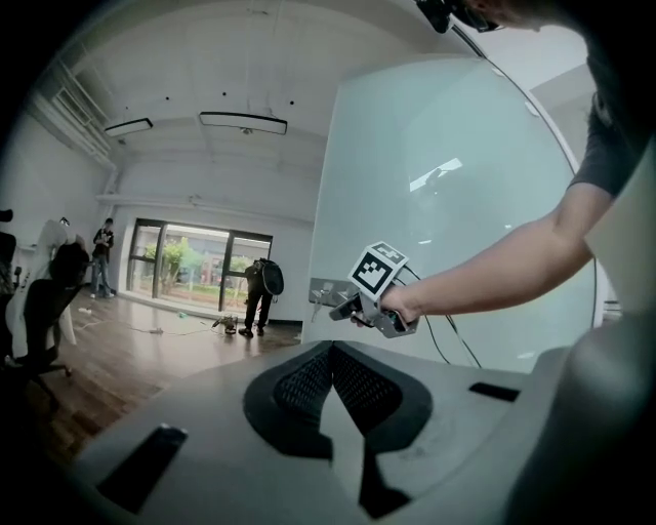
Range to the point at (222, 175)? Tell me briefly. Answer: Depth: 260 centimetres.
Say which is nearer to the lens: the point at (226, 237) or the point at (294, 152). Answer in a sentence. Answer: Pretty sure it's the point at (294, 152).
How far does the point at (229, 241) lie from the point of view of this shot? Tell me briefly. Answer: Estimated at 300 centimetres.
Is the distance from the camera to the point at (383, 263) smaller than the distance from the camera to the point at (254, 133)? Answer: yep
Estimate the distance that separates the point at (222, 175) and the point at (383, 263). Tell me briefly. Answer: Roughly 374 centimetres.
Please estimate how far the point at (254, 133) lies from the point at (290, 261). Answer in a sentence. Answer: That's roughly 254 centimetres.
